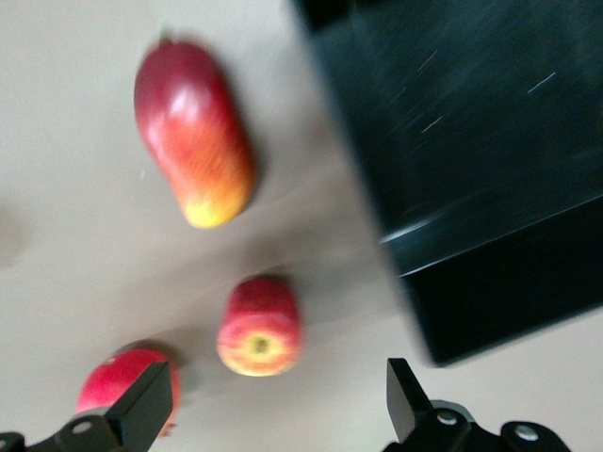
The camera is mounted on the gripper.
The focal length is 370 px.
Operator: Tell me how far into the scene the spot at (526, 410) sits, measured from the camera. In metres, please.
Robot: I'd estimate 0.412 metres.
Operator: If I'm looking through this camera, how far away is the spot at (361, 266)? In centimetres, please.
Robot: I'd say 32.1 centimetres.
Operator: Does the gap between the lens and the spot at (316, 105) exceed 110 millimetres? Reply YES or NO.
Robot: YES
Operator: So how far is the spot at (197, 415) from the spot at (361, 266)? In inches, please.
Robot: roughly 9.3 inches
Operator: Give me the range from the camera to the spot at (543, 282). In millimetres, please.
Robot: Maybe 262 millimetres.
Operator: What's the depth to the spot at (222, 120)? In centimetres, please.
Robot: Roughly 22.0 centimetres.
